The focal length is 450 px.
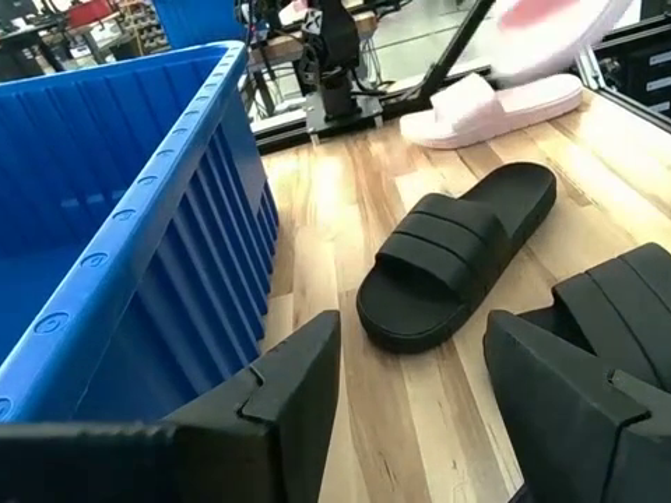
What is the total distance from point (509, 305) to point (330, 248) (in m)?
0.211

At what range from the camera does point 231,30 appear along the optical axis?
75.70 inches

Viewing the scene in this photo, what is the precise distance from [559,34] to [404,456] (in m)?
0.680

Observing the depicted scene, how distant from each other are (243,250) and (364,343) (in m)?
0.125

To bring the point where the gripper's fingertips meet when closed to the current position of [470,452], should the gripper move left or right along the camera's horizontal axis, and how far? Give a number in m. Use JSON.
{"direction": "right", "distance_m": 0.063}

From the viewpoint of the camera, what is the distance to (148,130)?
552 mm

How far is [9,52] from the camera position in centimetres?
476.0

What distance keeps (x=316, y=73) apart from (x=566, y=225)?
1.550 feet

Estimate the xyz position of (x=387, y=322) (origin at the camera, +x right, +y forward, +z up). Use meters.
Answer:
(0.042, 0.357, -0.056)

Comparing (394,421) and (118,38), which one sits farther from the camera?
(118,38)

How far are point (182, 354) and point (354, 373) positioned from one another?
151 mm

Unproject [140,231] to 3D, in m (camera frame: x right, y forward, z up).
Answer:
(-0.081, 0.198, 0.008)

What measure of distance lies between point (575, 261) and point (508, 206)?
0.264 ft

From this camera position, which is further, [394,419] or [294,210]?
[294,210]

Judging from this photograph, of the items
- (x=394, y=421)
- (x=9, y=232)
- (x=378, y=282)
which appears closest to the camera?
(x=394, y=421)

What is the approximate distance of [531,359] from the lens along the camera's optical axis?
7.9cm

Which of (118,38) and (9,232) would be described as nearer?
(9,232)

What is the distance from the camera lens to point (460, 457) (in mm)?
273

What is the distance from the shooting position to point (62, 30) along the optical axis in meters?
4.780

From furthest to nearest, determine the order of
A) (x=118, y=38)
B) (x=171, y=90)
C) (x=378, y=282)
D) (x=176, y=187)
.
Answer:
(x=118, y=38)
(x=171, y=90)
(x=378, y=282)
(x=176, y=187)

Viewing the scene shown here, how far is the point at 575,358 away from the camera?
0.245 feet

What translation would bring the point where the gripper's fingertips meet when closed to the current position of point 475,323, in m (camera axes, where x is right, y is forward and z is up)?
(0.092, 0.247, -0.038)

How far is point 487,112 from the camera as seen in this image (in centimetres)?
57.9

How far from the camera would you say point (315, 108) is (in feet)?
2.642

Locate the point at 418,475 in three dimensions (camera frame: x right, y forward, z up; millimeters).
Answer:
(51, 272, -138)

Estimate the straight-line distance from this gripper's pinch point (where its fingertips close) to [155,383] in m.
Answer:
0.154

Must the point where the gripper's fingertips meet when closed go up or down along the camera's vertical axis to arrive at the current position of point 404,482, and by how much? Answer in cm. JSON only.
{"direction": "down", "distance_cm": 12.2}
